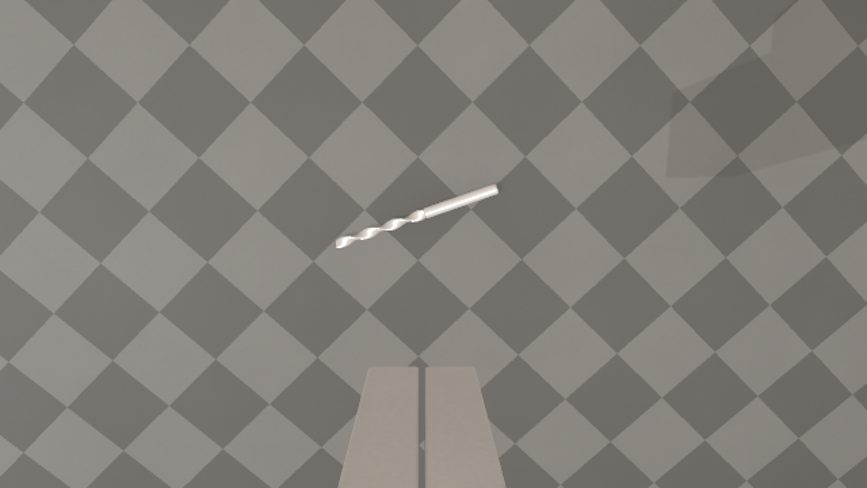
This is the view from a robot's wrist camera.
Operator: how far should the hand go to the side and up or down to be in front of the drill bit
In cm, please.
Robot: right by 0.0 and up by 0.5
Operator: Find how much pixel (239,483) is above or below the end effector axis, per the wrist camera. In cm, please.
Robot: down by 8.6
Operator: In which lateral direction, left or right, does pixel (164,297) sit relative to the gripper?
Robot: left
Operator: In the wrist camera image, does the gripper need to move up or down to point straight at pixel (447,128)?
Robot: up
Operator: Where is pixel (447,128) left-right relative to the gripper fingers, and how far in cm?
Robot: right by 0.8
Operator: Distance of the drill bit from the lens in cm? Digits only.
Robot: 23.1
